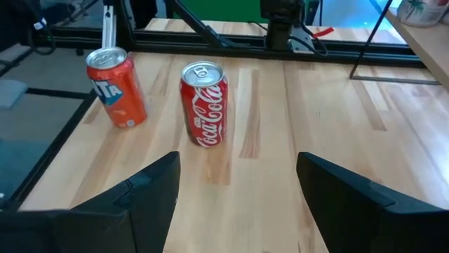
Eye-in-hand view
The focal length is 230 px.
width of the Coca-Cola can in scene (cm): 6.0
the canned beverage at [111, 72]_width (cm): 6.2
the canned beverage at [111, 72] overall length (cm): 12.5
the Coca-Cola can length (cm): 12.7
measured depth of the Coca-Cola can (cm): 27.9
